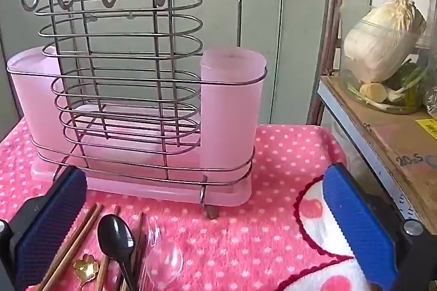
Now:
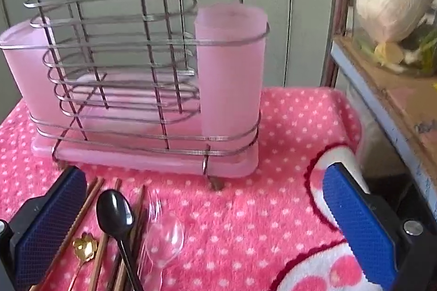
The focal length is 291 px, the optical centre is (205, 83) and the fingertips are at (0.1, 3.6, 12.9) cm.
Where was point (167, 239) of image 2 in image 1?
[166, 261]
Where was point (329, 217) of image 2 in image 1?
[317, 242]
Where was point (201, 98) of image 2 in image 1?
[201, 132]
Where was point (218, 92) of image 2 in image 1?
[217, 127]
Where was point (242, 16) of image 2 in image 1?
[242, 59]
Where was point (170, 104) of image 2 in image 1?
[170, 137]
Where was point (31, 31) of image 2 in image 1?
[41, 59]
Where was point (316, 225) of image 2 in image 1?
[305, 250]
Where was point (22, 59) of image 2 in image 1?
[30, 85]
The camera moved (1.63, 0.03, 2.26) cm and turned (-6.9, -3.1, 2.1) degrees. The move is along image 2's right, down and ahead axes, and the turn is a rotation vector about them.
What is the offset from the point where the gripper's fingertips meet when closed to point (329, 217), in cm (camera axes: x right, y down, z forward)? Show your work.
In image 1: (317, 242)
Lens distortion: too large to triangulate
Estimated depth ≈ 23.8 cm
Right of the camera ≈ 11.8 cm
Down from the camera ≈ 12.8 cm
Offset = (right, down, depth) − fingertips = (11.8, 12.8, 23.8) − (0.1, 3.6, 12.9) = (11.7, 9.2, 10.9) cm
Would closing now pinch that exact spot? no
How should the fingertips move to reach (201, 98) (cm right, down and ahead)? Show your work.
In image 1: (201, 132)
Lens distortion: small
With the camera's turn undone = (201, 132) rotated by (6.9, 3.1, -2.1) degrees = (218, 96)
Shift in x = 218 − 201 = 17 px
Pixels from centre = 218 − 205 = 13 px
Depth = (focal length × move right − pixels from centre × move ahead) ÷ shift = (291 × 1.63 − 13 × 2.26) ÷ 17 = (474.33 − 29.38) ÷ 17 = 444.95 ÷ 17 = 26.2 cm
Right of the camera = (x − centre x) × depth ÷ focal length = (201 − 205) × 26.2 ÷ 291 = -0.4 cm
Down from the camera = (y − centre y) × depth ÷ focal length = (98 − 83) × 26.2 ÷ 291 = 1.4 cm
Offset = (right, down, depth) − fingertips = (-0.4, 1.4, 26.2) − (0.1, 3.6, 12.9) = (-0.5, -2.2, 13.3) cm
Would closing now pinch that exact spot? no
